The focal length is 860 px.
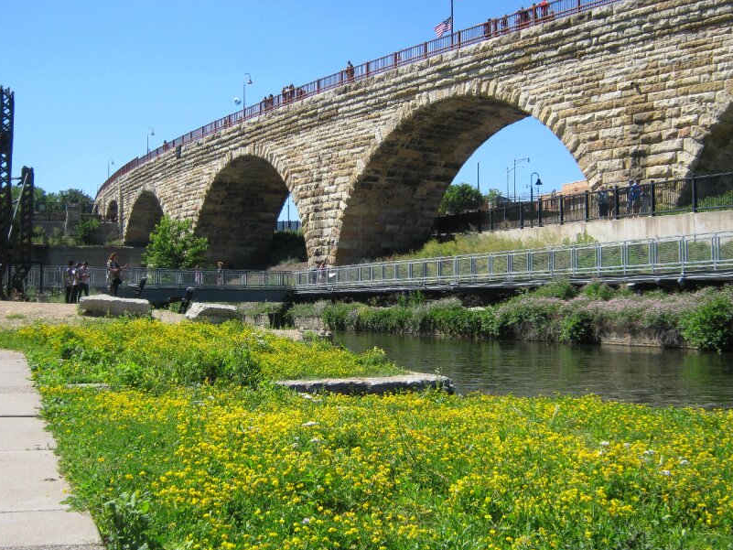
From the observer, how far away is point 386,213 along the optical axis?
34.2 metres

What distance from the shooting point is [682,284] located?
60.6 ft

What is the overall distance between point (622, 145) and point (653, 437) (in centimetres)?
1743

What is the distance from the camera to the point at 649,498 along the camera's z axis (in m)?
4.57

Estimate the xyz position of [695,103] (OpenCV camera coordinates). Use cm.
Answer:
(818, -425, 2120)

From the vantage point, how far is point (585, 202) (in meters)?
24.2

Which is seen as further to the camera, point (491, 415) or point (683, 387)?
point (683, 387)

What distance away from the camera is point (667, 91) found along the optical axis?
21770mm

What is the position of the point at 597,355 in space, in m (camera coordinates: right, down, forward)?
(4.46, 1.56, 16.58)

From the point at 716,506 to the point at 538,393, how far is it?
22.4 ft

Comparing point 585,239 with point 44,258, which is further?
point 44,258

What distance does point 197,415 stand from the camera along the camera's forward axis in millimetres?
6521

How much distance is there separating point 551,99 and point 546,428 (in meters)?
19.7

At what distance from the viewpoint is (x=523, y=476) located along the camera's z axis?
4897 millimetres

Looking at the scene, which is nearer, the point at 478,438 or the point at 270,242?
the point at 478,438

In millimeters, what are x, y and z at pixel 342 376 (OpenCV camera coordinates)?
(-265, 1130, 9556)

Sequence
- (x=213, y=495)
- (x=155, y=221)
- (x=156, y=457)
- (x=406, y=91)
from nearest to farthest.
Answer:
(x=213, y=495) < (x=156, y=457) < (x=406, y=91) < (x=155, y=221)

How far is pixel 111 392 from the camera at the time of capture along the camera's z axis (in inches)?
298

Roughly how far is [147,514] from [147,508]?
0.12 meters

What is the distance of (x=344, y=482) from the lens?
4.72m

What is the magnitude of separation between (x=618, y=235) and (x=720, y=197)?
3.16 meters

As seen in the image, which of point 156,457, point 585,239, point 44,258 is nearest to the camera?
point 156,457

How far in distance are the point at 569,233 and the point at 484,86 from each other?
5.58 metres
